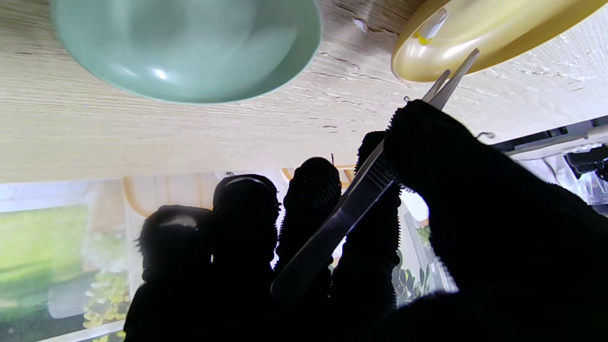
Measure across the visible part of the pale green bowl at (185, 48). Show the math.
Physical size ~ 9.9 cm
Edges: (67, 51), (317, 51)
Apparent size = 317 - 67 = 250 px
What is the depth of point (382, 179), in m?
0.090
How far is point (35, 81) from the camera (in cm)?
13.9
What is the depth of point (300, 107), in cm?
23.4
